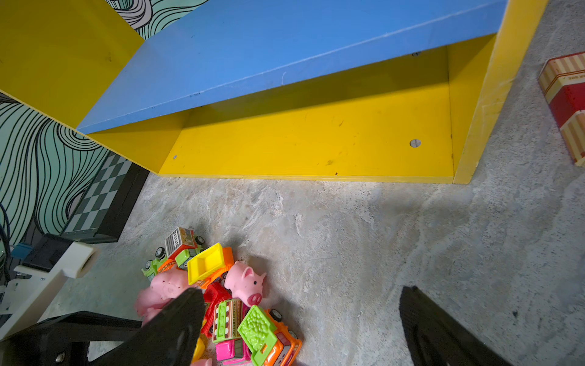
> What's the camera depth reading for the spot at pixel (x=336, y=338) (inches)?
Approximately 6.8 inches.
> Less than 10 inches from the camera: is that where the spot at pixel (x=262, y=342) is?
Yes.
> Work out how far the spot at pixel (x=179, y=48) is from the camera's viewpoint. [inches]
Approximately 9.7 inches.
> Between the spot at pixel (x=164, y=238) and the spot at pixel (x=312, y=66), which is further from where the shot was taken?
The spot at pixel (x=164, y=238).
